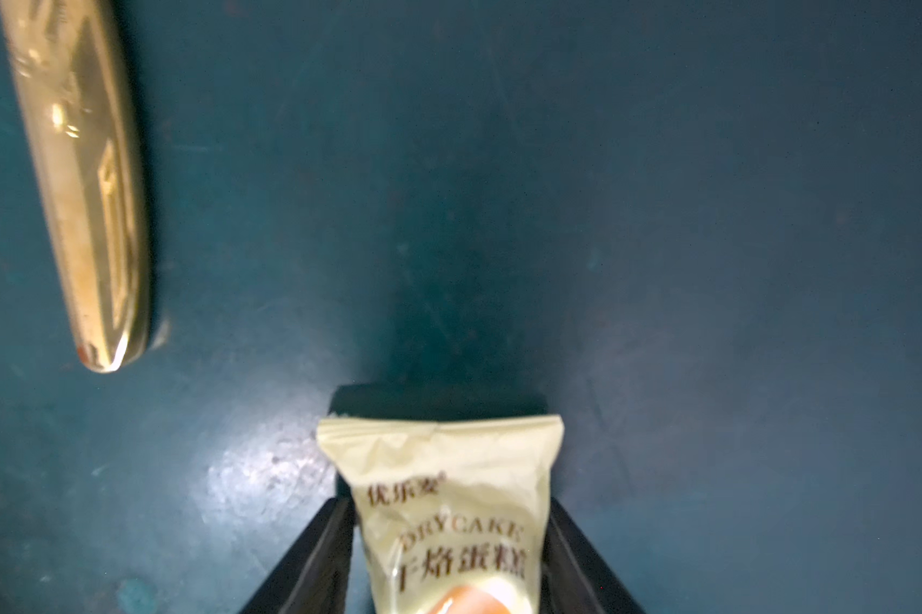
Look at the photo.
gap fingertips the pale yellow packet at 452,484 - 21 mm.
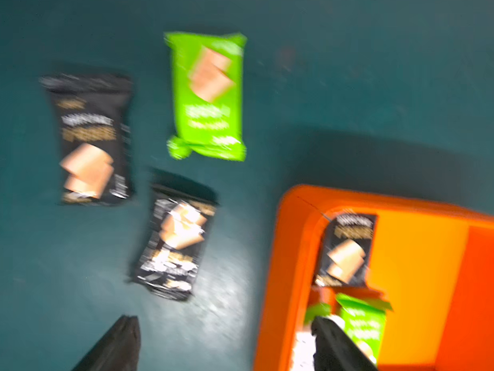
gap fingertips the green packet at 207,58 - 155 mm.
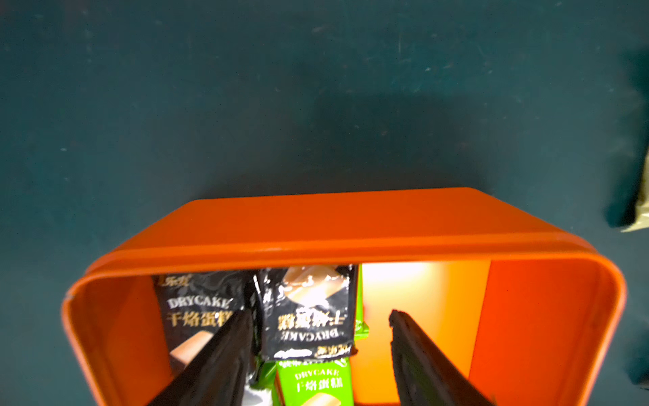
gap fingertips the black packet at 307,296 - 13 mm.
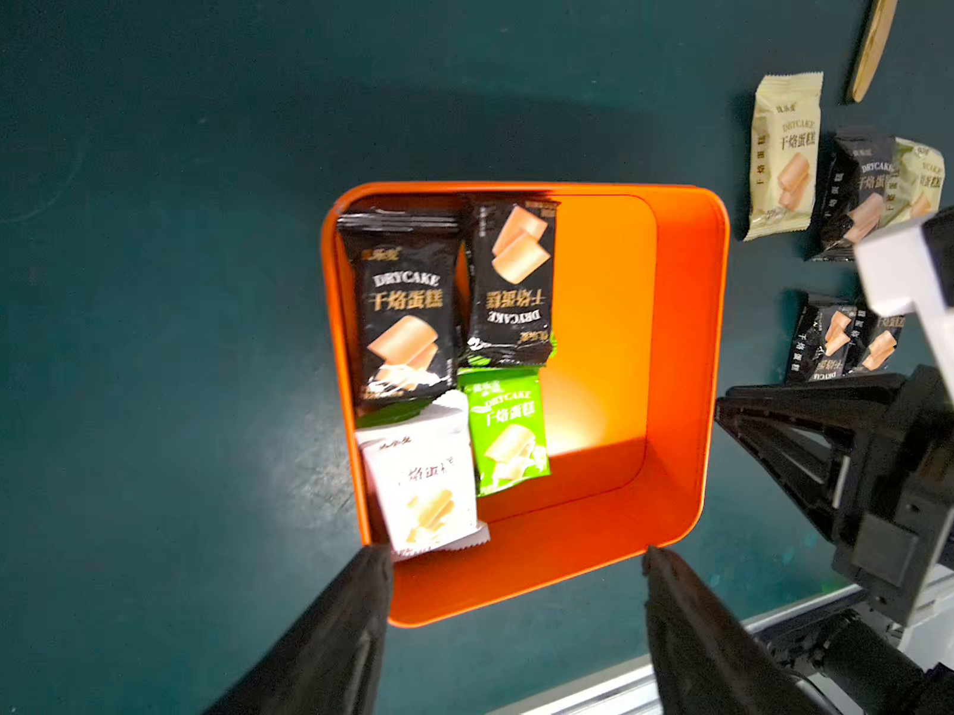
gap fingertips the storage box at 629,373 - 181 mm.
